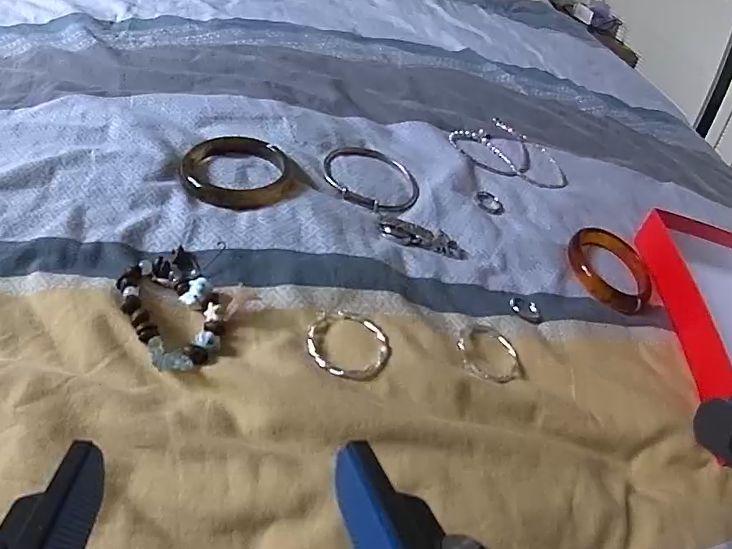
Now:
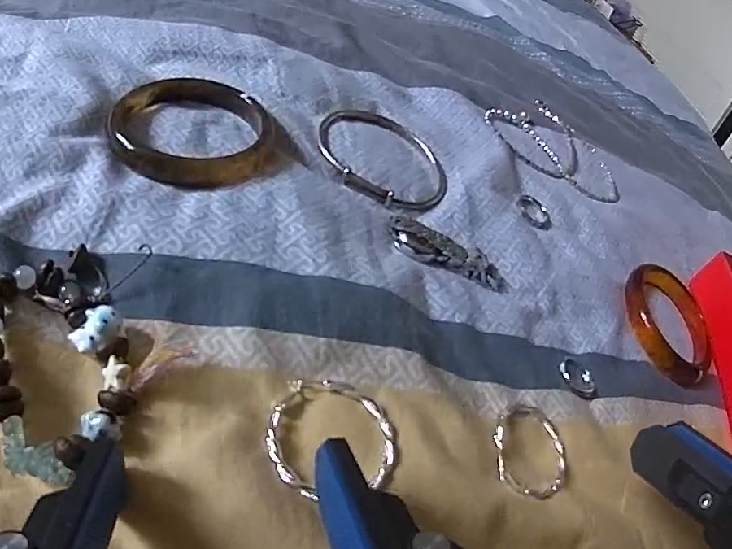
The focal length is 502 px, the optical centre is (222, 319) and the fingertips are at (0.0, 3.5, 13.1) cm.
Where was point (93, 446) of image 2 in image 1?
[205, 349]
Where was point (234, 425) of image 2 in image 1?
[287, 337]
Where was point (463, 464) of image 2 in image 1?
[436, 358]
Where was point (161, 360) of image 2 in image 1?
[237, 307]
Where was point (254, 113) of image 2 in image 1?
[278, 157]
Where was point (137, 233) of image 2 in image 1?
[213, 238]
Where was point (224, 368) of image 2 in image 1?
[277, 310]
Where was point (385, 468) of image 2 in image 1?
[381, 358]
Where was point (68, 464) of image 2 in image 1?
[192, 357]
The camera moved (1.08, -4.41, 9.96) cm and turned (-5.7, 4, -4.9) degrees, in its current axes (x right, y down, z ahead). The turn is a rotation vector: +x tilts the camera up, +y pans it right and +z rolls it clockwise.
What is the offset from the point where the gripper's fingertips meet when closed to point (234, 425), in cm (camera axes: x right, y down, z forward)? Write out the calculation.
Match in image 1: (287, 337)
Lens distortion: small
Without the rotation = (287, 337) rotated by (5.7, -4, 4.9) degrees = (252, 291)
Disparity in y = 291 - 425 = -134 px
Pixels from centre = 291 - 319 = -28 px
Depth = (focal length * move down - pixels from centre * move ahead) / disparity = (502 * (-4.41) - (-28) * 9.96) / (-134) = (-2213.82 - (-278.88)) / (-134) = -1934.94 / (-134) = 14.4 cm
Right of the camera = (x - centre x) * depth / focal length = (234 - 222) * 14.4 / 502 = 0.3 cm
Down from the camera = (y - centre y) * depth / focal length = (425 - 319) * 14.4 / 502 = 3.0 cm
Offset = (right, down, depth) - fingertips = (0.3, 3.0, 14.4) - (0.0, 3.5, 13.1) = (0.3, -0.5, 1.3) cm
Between the fingers? maybe
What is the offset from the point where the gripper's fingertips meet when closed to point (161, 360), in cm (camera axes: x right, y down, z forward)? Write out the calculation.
Match in image 1: (237, 307)
Lens distortion: small
Without the rotation = (237, 307) rotated by (5.7, -4, 4.9) degrees = (205, 257)
Disparity in y = 257 - 360 = -103 px
Pixels from centre = 257 - 319 = -62 px
Depth = (focal length * move down - pixels from centre * move ahead) / disparity = (502 * (-4.41) - (-62) * 9.96) / (-103) = (-2213.82 - (-617.52)) / (-103) = -1596.3 / (-103) = 15.5 cm
Right of the camera = (x - centre x) * depth / focal length = (161 - 222) * 15.5 / 502 = -1.9 cm
Down from the camera = (y - centre y) * depth / focal length = (360 - 319) * 15.5 / 502 = 1.3 cm
Offset = (right, down, depth) - fingertips = (-1.9, 1.3, 15.5) - (0.0, 3.5, 13.1) = (-1.9, -2.2, 2.4) cm
Between the fingers? no
